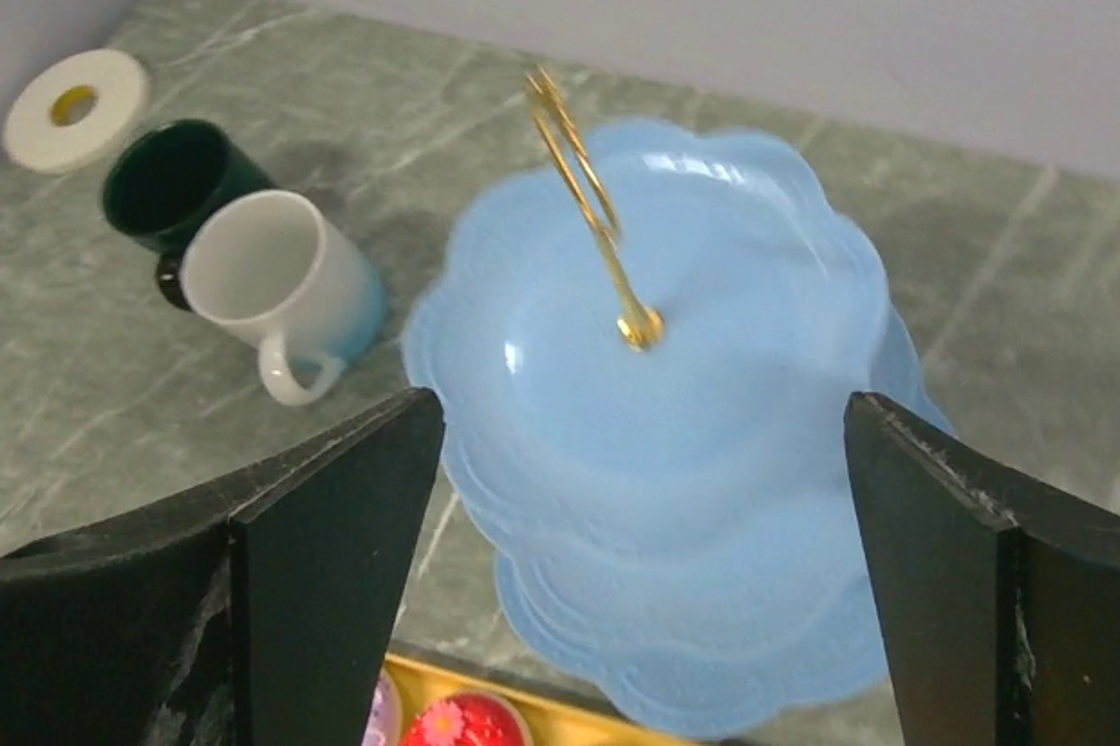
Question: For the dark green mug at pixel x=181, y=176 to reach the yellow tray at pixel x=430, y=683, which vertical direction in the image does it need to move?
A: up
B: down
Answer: B

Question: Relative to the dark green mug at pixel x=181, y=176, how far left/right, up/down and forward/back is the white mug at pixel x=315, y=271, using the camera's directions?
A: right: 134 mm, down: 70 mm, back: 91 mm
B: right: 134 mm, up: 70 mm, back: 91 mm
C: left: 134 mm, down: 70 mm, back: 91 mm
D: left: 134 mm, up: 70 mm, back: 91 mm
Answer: A

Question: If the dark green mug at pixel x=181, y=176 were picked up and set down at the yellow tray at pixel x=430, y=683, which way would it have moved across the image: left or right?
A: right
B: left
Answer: A

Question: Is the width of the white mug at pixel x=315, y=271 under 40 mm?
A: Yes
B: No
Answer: B

